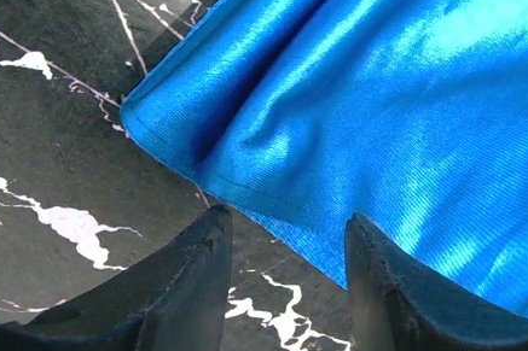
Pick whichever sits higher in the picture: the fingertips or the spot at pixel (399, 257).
the fingertips
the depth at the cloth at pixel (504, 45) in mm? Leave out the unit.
177
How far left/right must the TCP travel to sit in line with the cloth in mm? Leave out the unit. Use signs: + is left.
-74
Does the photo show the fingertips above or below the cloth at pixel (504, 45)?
below
